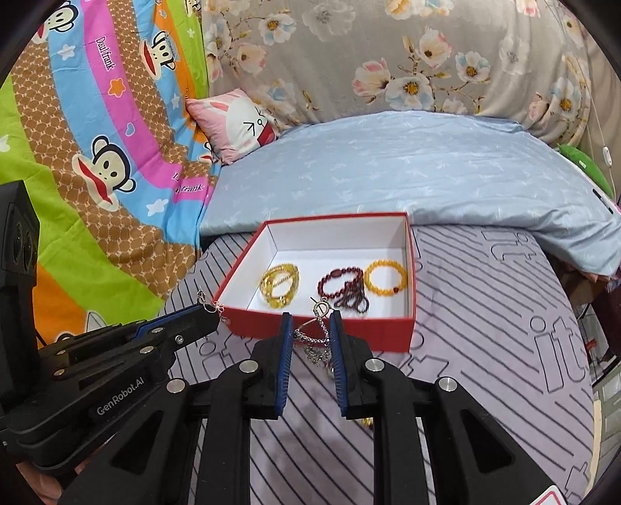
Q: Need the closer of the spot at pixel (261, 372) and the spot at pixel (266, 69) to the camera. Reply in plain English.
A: The spot at pixel (261, 372).
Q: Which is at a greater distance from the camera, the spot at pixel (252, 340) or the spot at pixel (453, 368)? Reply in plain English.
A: It's the spot at pixel (252, 340).
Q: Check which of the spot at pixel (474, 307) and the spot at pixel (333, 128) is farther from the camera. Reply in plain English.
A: That would be the spot at pixel (333, 128).
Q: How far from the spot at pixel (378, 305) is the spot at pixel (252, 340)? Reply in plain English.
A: approx 16.9 cm
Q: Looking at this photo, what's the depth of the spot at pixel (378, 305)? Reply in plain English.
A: Close to 29.3 cm.
